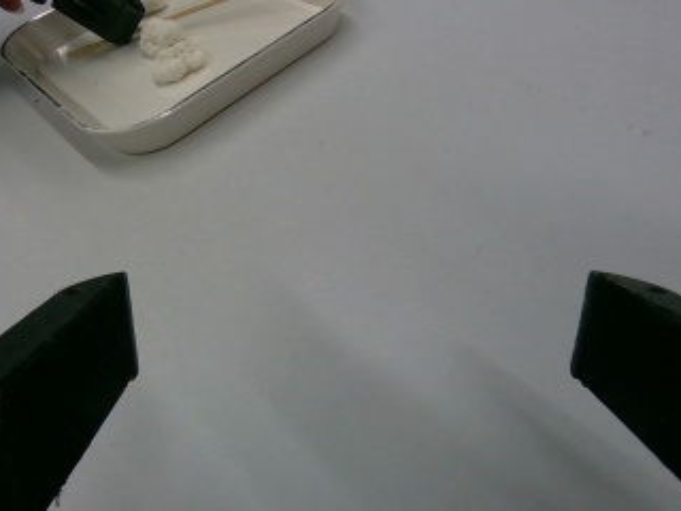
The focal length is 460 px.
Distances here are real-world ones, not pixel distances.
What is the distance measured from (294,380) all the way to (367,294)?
0.111ft

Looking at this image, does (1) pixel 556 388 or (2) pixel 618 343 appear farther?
(1) pixel 556 388

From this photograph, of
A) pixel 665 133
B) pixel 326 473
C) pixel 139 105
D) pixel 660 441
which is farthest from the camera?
pixel 139 105

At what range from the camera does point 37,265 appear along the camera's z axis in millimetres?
164

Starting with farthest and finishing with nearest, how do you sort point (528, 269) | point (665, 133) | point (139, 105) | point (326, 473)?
1. point (139, 105)
2. point (665, 133)
3. point (528, 269)
4. point (326, 473)

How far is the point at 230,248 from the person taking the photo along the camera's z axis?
0.159m

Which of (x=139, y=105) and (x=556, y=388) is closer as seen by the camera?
(x=556, y=388)

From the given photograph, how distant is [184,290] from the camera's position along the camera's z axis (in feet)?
0.492

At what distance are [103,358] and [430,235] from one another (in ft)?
0.350

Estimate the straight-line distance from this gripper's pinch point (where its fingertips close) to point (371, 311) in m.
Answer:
0.029

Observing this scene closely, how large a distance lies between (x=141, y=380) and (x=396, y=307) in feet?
0.256

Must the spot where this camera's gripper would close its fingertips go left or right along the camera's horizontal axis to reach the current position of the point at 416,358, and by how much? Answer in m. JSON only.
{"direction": "right", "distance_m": 0.019}

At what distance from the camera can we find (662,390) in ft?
0.249

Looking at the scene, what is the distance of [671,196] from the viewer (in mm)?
152

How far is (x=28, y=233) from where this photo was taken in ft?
0.574

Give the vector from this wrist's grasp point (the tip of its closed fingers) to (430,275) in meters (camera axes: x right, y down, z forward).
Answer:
(0.026, 0.000, 0.031)

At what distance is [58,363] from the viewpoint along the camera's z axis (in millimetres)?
65

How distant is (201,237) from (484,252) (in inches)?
3.78

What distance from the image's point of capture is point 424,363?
127 millimetres

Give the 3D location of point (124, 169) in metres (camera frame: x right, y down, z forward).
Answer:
(-0.093, -0.037, 0.192)

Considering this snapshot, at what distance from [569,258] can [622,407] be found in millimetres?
66

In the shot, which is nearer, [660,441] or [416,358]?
[660,441]

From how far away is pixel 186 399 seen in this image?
0.418ft

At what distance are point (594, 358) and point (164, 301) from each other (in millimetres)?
121

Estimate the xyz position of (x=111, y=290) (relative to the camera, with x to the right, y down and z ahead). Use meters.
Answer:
(-0.041, 0.006, 0.080)

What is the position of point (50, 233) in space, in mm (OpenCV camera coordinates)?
(-114, -9, 174)

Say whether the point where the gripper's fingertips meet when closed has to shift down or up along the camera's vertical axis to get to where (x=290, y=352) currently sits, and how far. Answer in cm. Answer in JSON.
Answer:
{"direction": "down", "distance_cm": 2.1}
